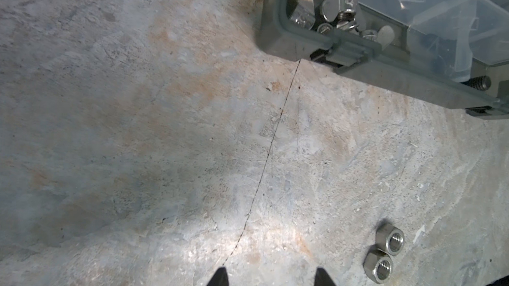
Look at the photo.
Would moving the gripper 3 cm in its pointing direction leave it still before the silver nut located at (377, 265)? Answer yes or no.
yes
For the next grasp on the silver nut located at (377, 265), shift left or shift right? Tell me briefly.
Right, I think.
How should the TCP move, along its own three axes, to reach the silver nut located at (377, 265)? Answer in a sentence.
Move the gripper 9.7 cm right, 9.2 cm down and 7.6 cm forward.
